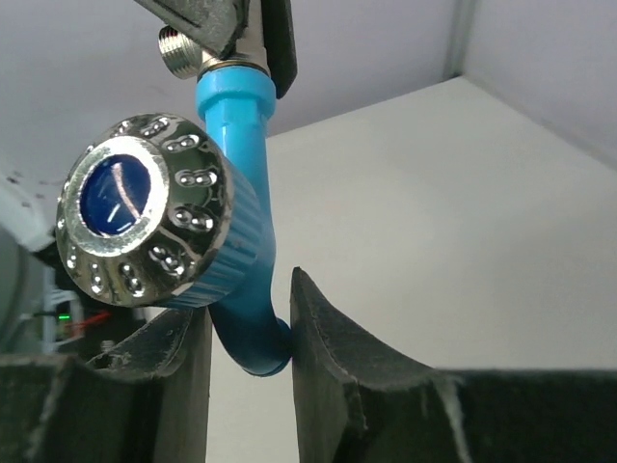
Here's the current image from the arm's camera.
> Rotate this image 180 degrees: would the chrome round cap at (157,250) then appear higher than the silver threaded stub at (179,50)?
Yes
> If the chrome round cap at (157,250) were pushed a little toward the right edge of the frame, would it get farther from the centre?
No
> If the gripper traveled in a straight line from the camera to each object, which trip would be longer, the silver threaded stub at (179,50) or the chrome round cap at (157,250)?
The silver threaded stub
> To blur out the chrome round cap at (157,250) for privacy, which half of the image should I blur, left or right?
Left
